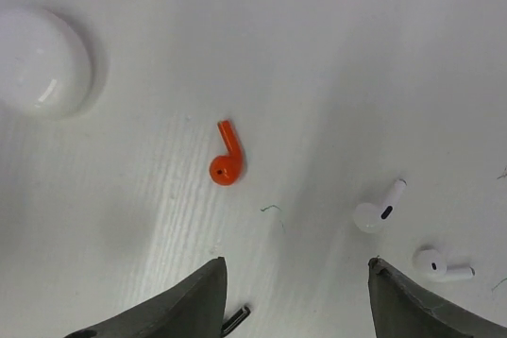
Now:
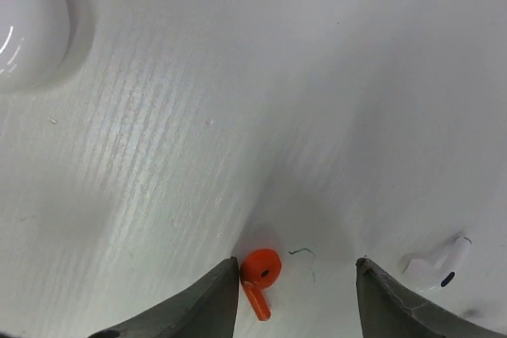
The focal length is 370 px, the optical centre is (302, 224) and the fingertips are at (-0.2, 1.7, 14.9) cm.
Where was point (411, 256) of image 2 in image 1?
[359, 201]
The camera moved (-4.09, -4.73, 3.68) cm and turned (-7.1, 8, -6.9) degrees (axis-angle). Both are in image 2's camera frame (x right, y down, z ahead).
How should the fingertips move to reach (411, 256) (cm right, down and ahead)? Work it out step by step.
In image 1: (359, 201)
Lens distortion: small
Corrected for the turn = (359, 201) rotated by (7.1, -8, 6.9) degrees = (313, 159)
Shift in x = 313 - 411 = -98 px
Pixels from centre = 313 - 302 = 11 px
Depth = (focal length × move right - pixels from centre × move ahead) / shift = (370 × (-4.09) - 11 × 3.68) / (-98) = (-1513.3 - 40.48) / (-98) = -1553.78 / (-98) = 15.9 cm
Right of the camera = (x - centre x) × depth / focal length = (411 - 302) × 15.9 / 370 = 4.7 cm
Down from the camera = (y - centre y) × depth / focal length = (256 - 224) × 15.9 / 370 = 1.4 cm
Offset = (right, down, depth) - fingertips = (4.7, 1.4, 15.9) - (-0.2, 1.7, 14.9) = (4.9, -0.3, 1.0) cm
Between the fingers? maybe
